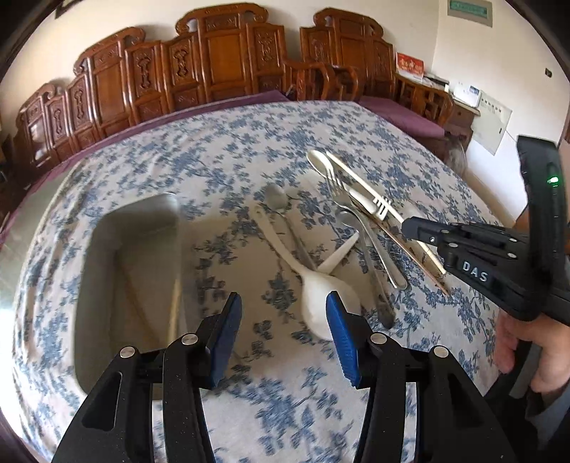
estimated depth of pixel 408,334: 175mm.
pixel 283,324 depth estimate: 186mm.
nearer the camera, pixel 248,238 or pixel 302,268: Pixel 302,268.
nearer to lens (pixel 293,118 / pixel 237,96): Pixel 293,118.
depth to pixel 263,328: 184mm.
